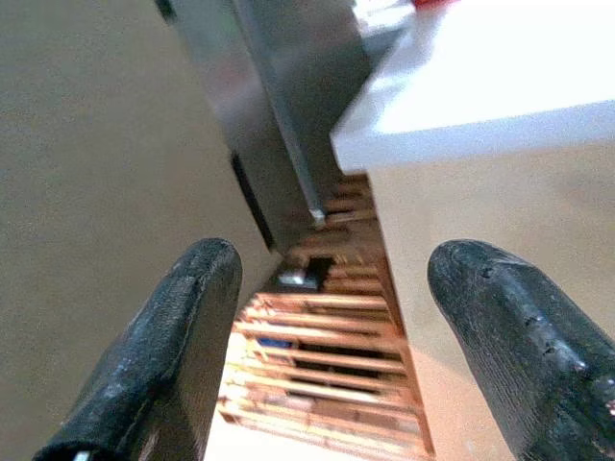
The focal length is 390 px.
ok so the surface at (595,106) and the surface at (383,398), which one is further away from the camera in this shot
the surface at (383,398)

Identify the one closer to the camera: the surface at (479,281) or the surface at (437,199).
the surface at (479,281)

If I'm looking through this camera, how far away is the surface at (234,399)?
40.6 in

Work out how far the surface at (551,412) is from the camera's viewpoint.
2.3 in

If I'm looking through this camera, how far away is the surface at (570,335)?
2.3 in

